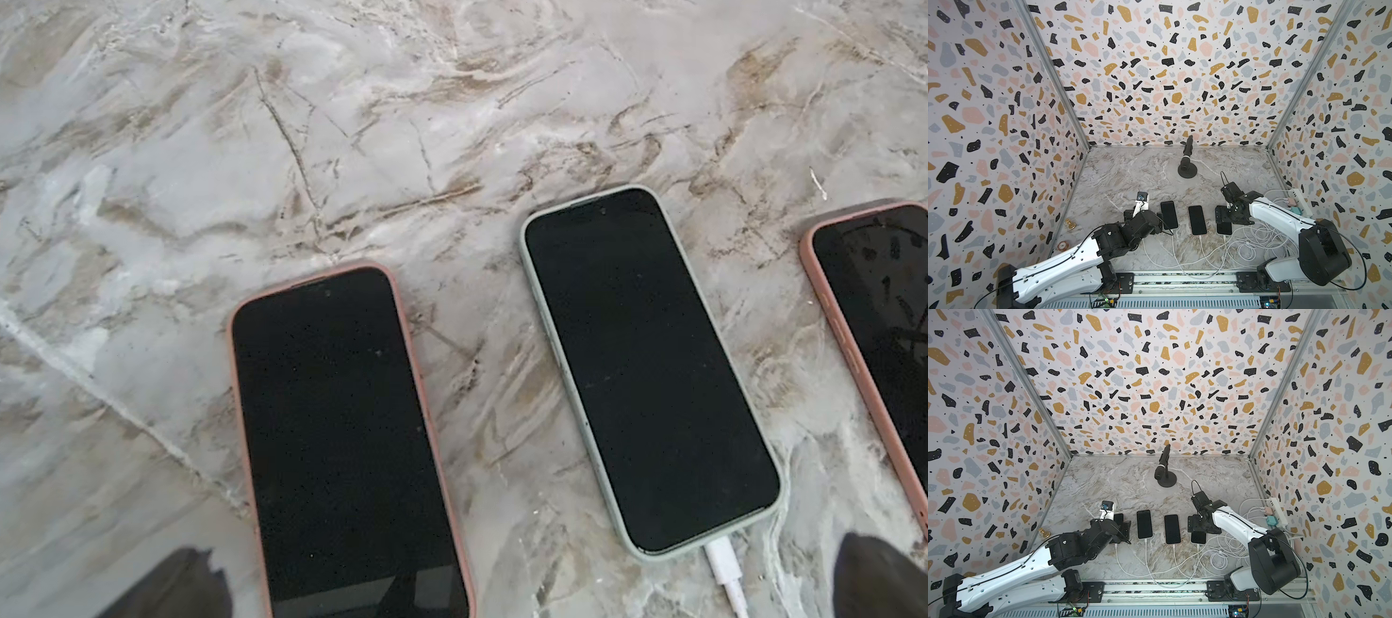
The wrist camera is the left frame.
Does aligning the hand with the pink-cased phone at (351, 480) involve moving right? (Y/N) N
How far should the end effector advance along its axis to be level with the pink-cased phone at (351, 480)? 4.5 in
